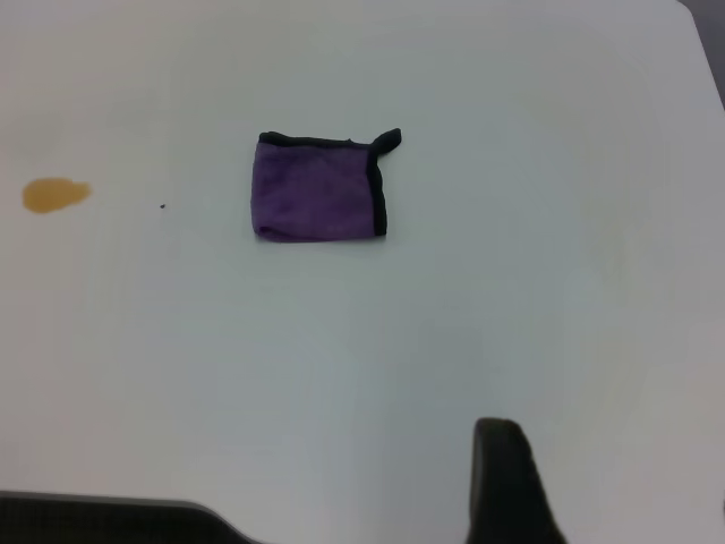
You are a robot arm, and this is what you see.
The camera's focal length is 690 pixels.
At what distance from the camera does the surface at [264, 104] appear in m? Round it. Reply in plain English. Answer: Somewhere near 0.66 m.
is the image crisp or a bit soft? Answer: a bit soft
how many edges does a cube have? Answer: 12
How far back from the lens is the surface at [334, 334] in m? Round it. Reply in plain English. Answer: That's 0.53 m.
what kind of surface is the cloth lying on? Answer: a plain, pale tabletop
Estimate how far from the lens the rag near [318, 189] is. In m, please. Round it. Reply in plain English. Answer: It's 0.59 m away.
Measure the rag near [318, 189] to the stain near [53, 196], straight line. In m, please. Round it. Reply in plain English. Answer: Best guess: 0.23 m.
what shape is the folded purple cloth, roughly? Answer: roughly rectangular
